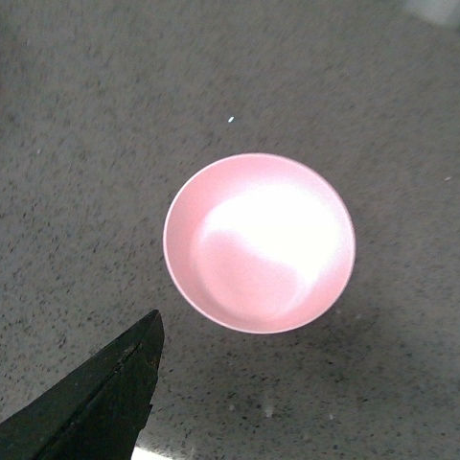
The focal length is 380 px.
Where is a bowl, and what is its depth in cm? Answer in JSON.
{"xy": [259, 243], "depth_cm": 28.4}
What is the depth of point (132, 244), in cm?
27.0
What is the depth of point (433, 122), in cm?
36.5
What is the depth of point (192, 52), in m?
0.342
